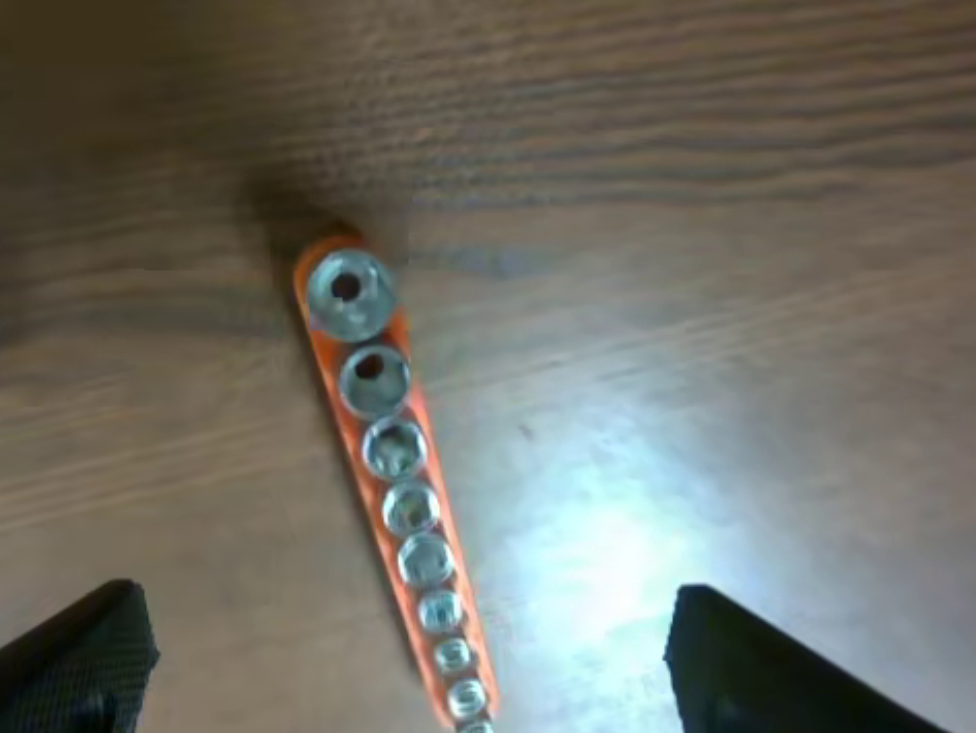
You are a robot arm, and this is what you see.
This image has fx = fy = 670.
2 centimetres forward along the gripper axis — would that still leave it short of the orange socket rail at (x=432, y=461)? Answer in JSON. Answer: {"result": true}
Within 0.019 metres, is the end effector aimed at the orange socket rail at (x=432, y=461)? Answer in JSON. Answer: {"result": true}
